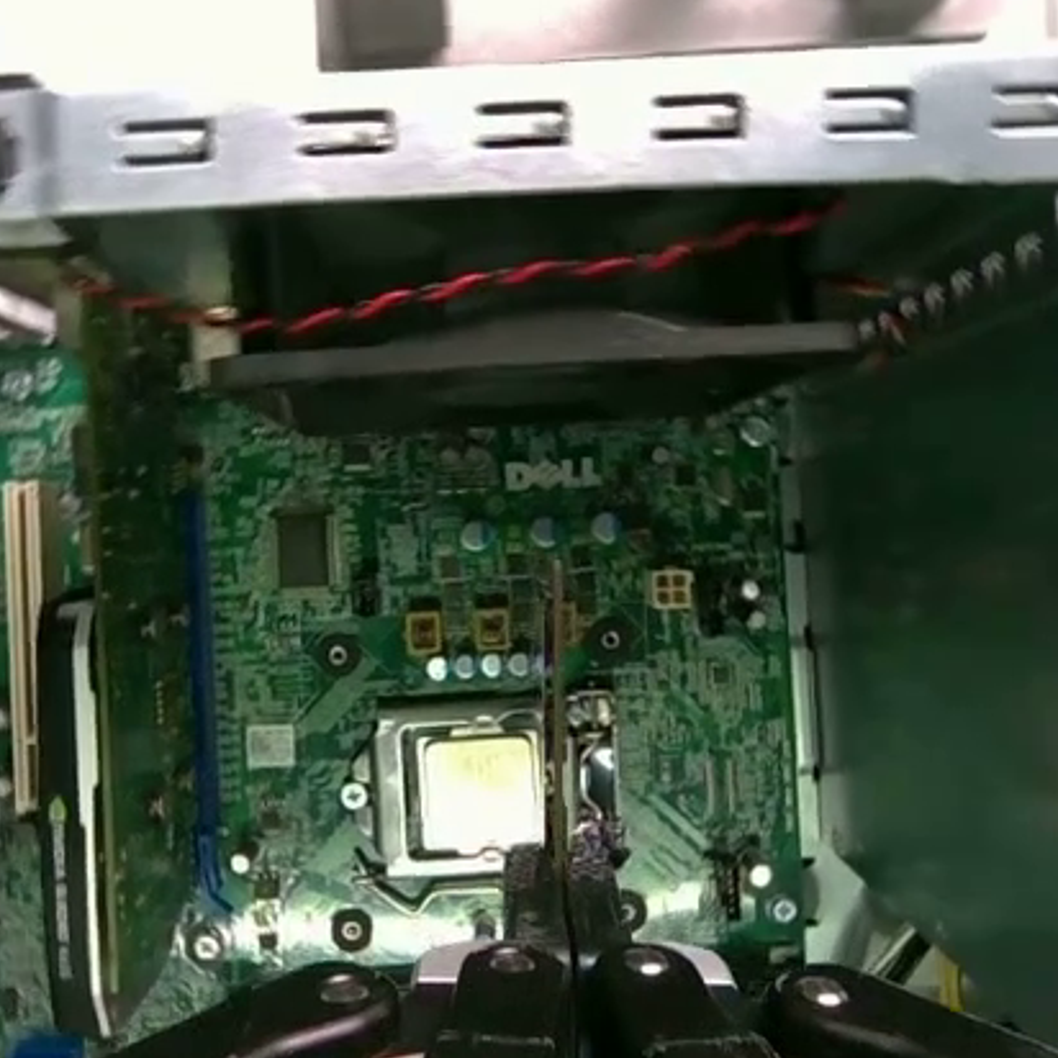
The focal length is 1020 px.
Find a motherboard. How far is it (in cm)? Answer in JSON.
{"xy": [329, 671], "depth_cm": 27.9}
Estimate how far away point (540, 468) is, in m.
0.283
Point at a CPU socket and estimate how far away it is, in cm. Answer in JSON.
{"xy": [450, 771], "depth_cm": 27.4}
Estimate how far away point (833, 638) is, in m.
0.273
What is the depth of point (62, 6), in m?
0.298
